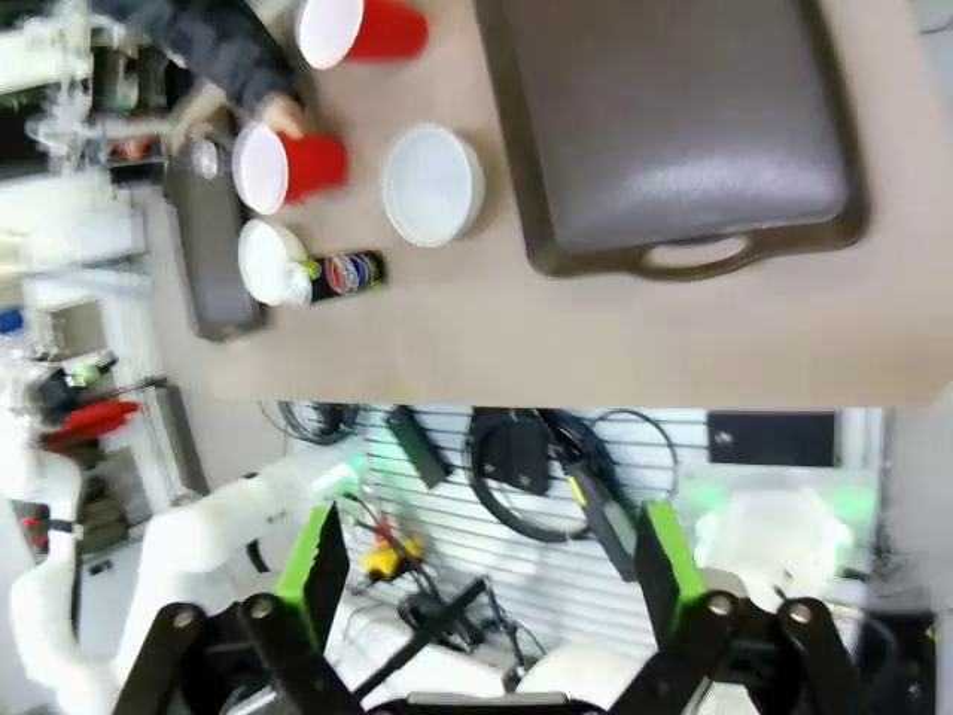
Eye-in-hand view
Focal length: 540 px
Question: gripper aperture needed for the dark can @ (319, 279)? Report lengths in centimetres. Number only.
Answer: 4.5

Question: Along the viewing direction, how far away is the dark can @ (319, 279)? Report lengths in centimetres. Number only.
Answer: 53.6

